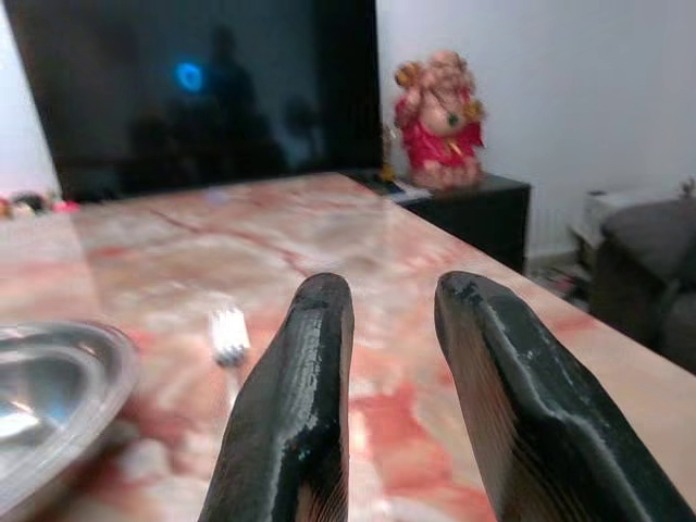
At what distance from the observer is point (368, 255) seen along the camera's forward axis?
0.489 meters

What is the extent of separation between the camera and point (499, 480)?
7.0cm

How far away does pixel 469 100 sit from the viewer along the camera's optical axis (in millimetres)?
1533

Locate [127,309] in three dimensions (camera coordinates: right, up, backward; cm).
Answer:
(-20.4, -5.0, -40.7)

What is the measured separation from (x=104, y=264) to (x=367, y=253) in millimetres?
320

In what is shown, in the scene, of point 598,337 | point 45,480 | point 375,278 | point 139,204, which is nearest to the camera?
point 45,480

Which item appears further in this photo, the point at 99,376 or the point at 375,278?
the point at 375,278

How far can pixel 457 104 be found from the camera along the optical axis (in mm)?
1505

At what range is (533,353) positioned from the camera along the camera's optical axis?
65mm

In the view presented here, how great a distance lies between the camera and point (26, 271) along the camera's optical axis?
21.16 inches

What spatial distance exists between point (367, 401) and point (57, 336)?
0.196 m

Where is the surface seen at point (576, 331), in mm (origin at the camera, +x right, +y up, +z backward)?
(168, -55, -318)

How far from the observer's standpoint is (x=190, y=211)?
2.491 ft

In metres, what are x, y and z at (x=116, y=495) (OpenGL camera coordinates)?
(-0.111, -0.116, -0.211)

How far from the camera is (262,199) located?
31.56 inches

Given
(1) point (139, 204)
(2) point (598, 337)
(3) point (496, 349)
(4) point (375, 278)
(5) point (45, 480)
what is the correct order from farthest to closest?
(1) point (139, 204)
(4) point (375, 278)
(2) point (598, 337)
(5) point (45, 480)
(3) point (496, 349)

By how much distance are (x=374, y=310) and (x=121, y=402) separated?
0.671ft

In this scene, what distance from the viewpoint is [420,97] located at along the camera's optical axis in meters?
1.486

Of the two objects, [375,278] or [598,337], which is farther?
[375,278]

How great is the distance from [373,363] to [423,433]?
6.9 cm

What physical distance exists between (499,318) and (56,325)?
0.989 ft

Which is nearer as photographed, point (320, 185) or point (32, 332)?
point (32, 332)

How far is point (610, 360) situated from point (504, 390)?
27.0 centimetres
